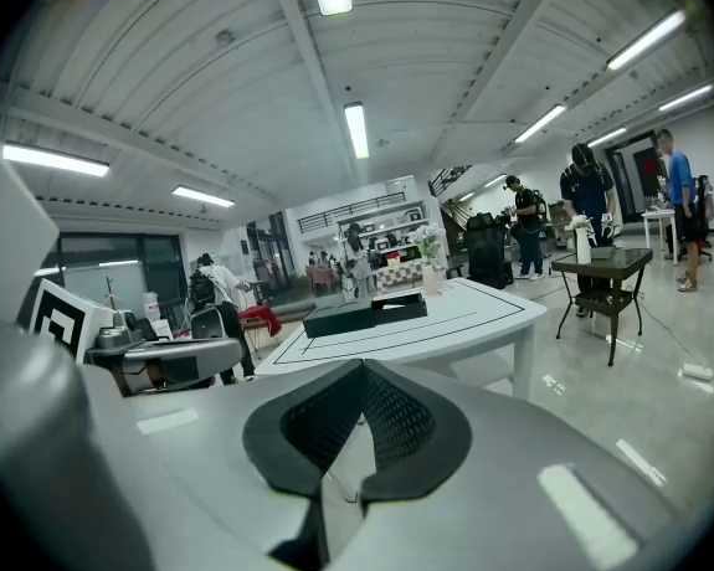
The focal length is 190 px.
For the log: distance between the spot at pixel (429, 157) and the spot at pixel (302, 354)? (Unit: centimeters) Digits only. 467.0
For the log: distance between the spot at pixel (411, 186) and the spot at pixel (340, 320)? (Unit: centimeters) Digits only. 447.8
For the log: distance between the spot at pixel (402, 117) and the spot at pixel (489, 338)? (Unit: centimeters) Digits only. 314.9
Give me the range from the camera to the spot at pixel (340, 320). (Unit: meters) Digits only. 0.613
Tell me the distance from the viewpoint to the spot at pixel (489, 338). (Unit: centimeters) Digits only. 36.9
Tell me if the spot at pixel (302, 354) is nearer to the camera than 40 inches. Yep
